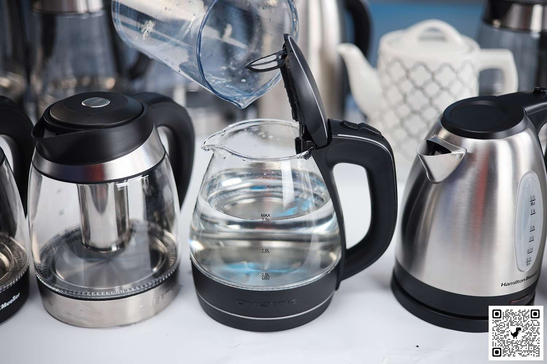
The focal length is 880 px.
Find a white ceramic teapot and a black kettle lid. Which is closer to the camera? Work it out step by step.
White ceramic teapot: pixel (419, 80), depth ≈ 110.6 cm
Black kettle lid: pixel (91, 128), depth ≈ 79.9 cm
Comparison: 79.9 < 110.6
Closer to the camera: black kettle lid
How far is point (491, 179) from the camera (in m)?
0.81
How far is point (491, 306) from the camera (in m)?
0.85
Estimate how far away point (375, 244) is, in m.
0.87
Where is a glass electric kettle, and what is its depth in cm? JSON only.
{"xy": [284, 209], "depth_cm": 84.2}
